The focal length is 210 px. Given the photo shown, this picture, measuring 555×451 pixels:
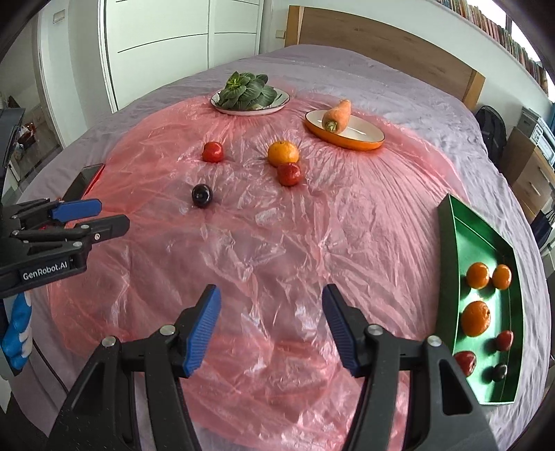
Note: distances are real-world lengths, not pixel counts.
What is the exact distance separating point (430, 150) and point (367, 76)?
847 mm

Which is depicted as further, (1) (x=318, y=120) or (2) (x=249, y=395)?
(1) (x=318, y=120)

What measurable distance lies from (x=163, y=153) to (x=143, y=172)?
0.150 feet

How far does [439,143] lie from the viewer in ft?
1.527

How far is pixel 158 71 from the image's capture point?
0.773 meters

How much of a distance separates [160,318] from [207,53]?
149.7 centimetres

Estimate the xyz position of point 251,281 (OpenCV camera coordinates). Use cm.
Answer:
(-1.7, 4.2, 18.3)

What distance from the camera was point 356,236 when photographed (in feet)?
0.723

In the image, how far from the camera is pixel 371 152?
1.141 feet

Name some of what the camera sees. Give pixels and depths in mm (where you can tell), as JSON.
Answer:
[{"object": "orange", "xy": [283, 152], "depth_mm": 284}, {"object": "dark plum", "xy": [201, 195], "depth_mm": 237}, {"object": "green tray", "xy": [485, 250]}]

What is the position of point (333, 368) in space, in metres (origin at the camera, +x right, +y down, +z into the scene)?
(0.051, 0.109, 0.142)

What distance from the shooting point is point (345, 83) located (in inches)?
26.40

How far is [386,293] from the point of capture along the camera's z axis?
18.1cm

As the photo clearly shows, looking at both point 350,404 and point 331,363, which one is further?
point 331,363

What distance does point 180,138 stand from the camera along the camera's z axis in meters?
0.313

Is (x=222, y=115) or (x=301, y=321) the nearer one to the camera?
(x=301, y=321)

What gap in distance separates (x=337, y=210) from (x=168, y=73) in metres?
1.225

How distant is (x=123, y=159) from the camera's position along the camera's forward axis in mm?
283
